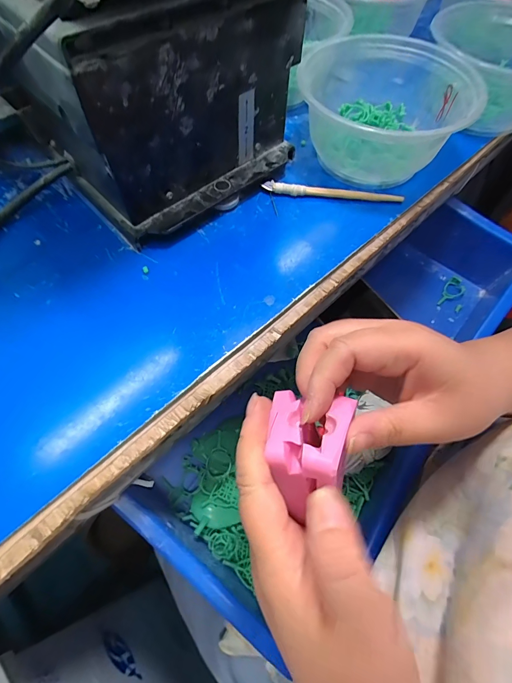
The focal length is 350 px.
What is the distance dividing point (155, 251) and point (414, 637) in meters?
0.296

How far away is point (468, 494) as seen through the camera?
220 millimetres

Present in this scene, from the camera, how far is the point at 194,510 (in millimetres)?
300

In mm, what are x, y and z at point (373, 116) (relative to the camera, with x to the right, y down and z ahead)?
(101, -193, 297)

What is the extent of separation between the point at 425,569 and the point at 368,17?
498 millimetres

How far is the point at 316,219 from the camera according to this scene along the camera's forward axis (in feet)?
0.903

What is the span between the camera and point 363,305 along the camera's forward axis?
0.400 metres

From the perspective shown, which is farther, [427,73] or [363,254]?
[427,73]

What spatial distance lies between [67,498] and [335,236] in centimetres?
23.9

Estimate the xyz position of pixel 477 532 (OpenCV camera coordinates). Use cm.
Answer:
(12.7, 10.9, 19.9)

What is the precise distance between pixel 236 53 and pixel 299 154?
0.117 metres

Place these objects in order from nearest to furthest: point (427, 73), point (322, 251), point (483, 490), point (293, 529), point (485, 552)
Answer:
point (293, 529) → point (485, 552) → point (483, 490) → point (322, 251) → point (427, 73)

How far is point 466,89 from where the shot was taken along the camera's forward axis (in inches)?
10.41

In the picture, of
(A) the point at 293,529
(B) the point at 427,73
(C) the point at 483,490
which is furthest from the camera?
(B) the point at 427,73

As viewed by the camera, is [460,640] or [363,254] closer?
[460,640]

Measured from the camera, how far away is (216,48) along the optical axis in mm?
193

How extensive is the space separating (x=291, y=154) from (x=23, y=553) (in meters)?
0.325

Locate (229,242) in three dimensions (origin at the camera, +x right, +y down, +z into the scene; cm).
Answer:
(-2.0, -7.5, 26.1)

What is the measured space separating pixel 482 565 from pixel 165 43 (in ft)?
1.021

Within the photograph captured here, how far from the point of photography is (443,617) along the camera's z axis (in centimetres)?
20.7

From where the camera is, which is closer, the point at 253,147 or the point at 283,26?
the point at 283,26

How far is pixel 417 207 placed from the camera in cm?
28.5

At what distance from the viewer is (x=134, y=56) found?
170 millimetres
